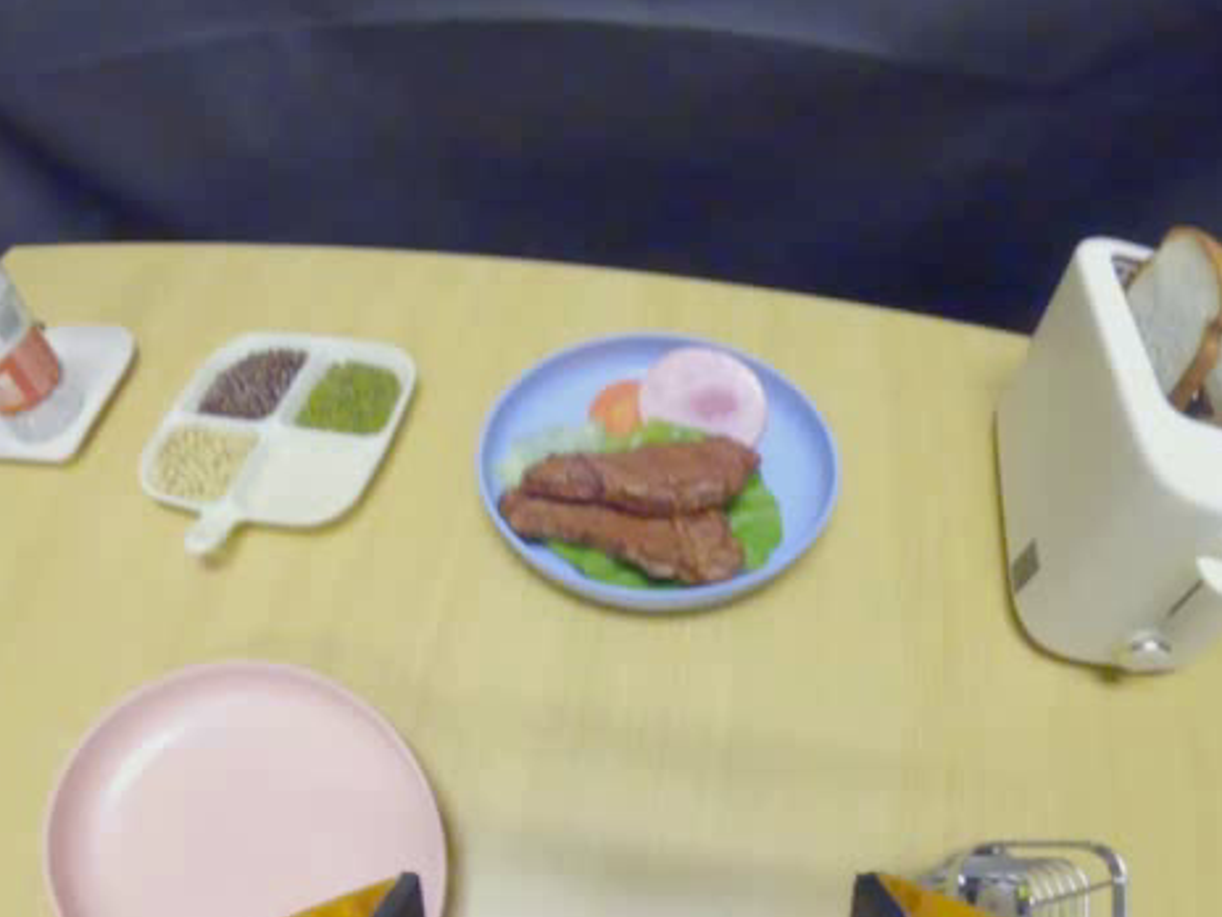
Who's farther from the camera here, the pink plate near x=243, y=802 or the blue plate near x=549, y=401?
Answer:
blue plate
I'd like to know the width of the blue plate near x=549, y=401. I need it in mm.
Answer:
210
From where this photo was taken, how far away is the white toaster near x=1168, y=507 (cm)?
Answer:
32.4
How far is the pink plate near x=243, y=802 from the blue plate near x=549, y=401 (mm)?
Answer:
321
